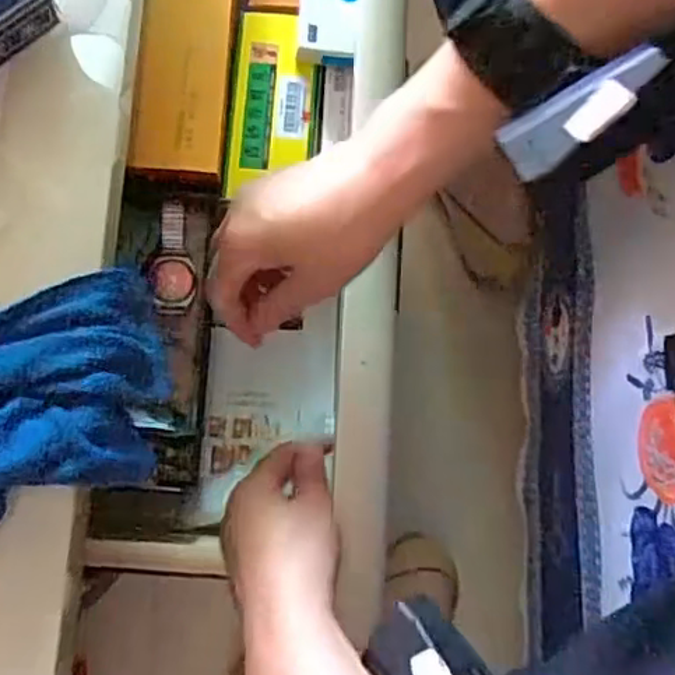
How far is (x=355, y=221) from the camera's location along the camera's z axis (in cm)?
37.2

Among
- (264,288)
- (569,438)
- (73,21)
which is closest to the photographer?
(73,21)

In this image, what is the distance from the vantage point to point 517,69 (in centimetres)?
32.4

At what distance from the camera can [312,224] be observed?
1.240 feet

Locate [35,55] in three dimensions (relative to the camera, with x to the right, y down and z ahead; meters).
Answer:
(-0.135, -0.127, 0.335)

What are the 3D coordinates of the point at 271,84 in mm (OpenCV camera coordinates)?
(-46, -177, 534)

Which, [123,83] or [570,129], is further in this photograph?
[123,83]

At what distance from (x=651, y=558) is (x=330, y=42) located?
372 mm

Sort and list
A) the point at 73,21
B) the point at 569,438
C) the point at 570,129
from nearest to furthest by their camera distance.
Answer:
the point at 570,129 < the point at 73,21 < the point at 569,438

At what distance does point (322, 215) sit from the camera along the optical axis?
0.376 metres

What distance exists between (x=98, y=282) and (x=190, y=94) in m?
0.231

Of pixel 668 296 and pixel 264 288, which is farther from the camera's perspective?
pixel 668 296

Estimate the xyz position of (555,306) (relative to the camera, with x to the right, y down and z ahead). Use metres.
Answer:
(0.168, -0.027, 0.635)

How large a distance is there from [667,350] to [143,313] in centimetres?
31.4

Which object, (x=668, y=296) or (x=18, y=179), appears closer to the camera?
(x=18, y=179)

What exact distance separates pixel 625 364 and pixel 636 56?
26.6 cm

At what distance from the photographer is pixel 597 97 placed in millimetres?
303

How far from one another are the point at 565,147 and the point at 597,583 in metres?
0.357

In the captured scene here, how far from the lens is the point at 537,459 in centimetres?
68.6

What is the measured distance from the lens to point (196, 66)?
0.516 metres

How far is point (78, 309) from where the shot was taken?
32.6 cm

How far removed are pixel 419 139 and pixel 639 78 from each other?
0.295ft

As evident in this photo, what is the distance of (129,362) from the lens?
33.2cm
